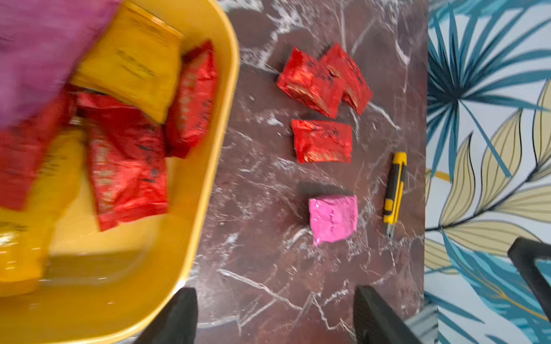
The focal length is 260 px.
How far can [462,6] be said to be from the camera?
0.623m

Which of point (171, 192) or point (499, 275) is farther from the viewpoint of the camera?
point (499, 275)

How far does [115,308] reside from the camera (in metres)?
0.186

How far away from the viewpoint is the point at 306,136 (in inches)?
13.37

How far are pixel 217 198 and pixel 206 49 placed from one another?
0.142 metres

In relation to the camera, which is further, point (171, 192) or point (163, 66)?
point (171, 192)

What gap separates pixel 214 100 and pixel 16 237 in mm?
151

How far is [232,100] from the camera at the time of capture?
29.0 centimetres

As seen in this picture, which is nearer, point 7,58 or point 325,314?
point 7,58

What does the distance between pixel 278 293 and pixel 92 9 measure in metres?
0.322

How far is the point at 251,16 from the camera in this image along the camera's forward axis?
11.90 inches

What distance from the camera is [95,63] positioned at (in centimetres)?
15.7

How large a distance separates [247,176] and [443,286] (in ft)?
1.955

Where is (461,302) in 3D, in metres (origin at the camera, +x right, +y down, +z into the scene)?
(0.417, 0.270, 0.603)

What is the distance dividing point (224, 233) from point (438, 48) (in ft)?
2.349

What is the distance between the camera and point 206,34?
8.77 inches

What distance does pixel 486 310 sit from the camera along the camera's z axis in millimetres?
568

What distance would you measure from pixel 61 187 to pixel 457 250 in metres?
0.731

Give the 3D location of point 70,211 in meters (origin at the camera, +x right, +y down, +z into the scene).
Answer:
(-0.158, 0.028, 0.201)

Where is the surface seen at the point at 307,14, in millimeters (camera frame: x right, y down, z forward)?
(47, -216, 362)

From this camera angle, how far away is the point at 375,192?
0.478m

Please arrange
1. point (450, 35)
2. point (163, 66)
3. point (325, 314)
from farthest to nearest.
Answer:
point (450, 35) > point (325, 314) > point (163, 66)

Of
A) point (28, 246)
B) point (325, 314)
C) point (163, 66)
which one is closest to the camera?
point (28, 246)
